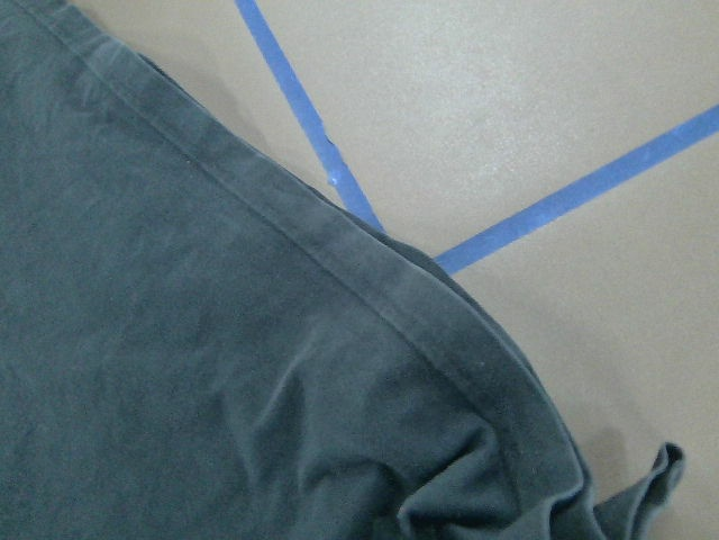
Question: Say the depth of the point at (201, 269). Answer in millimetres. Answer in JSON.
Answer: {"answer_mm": 228}

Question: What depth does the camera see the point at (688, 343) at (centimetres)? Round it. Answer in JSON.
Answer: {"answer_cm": 18}

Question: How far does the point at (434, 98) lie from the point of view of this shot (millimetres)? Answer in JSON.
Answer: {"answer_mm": 236}

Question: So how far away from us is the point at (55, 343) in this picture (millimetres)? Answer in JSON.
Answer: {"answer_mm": 234}

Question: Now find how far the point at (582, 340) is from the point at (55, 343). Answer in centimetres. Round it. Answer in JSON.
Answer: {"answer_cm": 22}

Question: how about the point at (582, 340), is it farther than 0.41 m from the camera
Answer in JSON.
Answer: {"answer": false}

